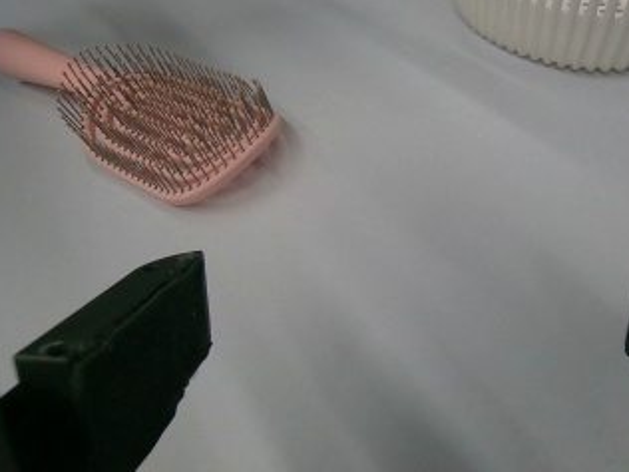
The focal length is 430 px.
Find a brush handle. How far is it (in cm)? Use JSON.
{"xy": [26, 58], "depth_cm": 25.8}
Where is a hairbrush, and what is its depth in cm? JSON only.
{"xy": [174, 122], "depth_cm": 22.4}
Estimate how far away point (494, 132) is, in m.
0.21
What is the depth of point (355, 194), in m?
0.20
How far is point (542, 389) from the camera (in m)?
0.14
